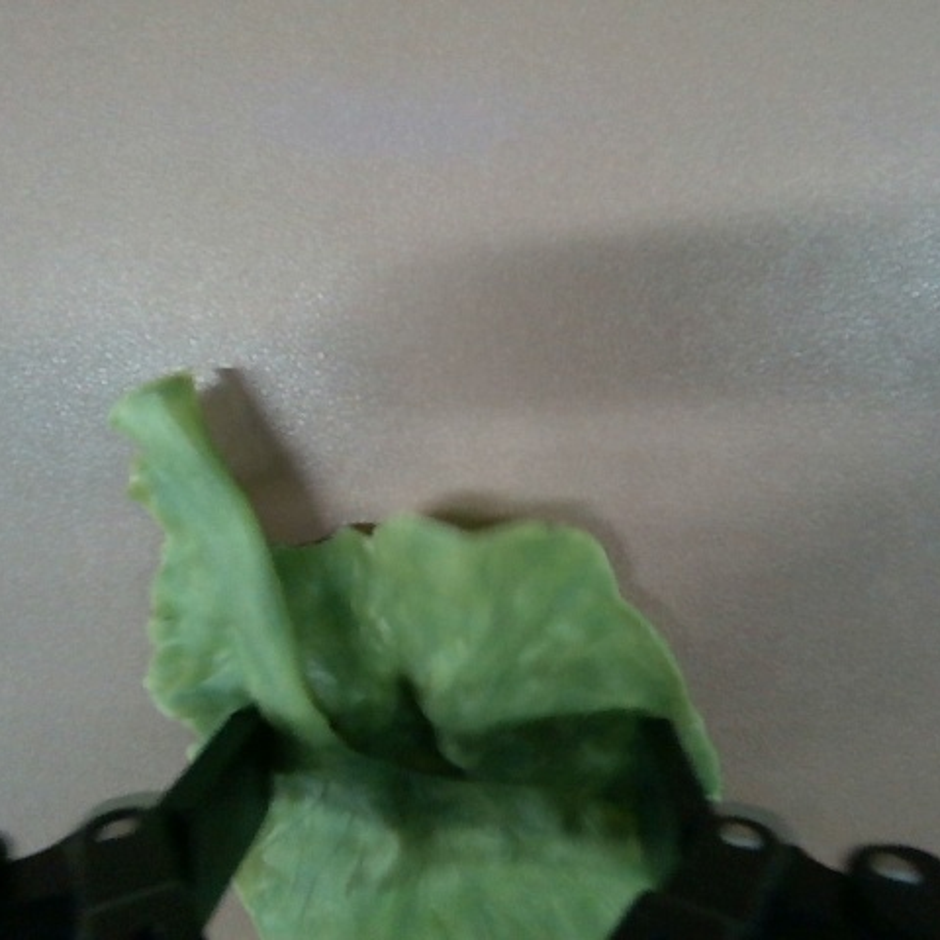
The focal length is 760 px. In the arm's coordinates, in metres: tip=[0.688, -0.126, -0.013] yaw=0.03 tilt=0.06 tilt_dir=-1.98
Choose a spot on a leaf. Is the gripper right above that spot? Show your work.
Leaf: at (457, 686)
Going straight down, the gripper lands at: (451, 765)
Error right in the picture ≈ 0.004 m
Error up in the picture ≈ 0.029 m
Picture right, in the arm's axes = (cos(yaw), sin(yaw)) = (cos(0.03), sin(0.03)) = (1.000, 0.030)
Picture up, in the arm's axes = (-sin(yaw), cos(yaw)) = (-0.030, 1.000)
Move = error right × picture right + error up × picture up = 0.004 × (1.000, 0.030) + 0.029 × (-0.030, 1.000) = (0.003, 0.029) m
Target = tip + move = (0.688, -0.126) + (0.003, 0.029) = (0.691, -0.097) m
Length of the move = √(0.003² + 0.029²) = 0.029 m
Lined up (within 0.02 m)? 0.029 ≥ 0.02, so no
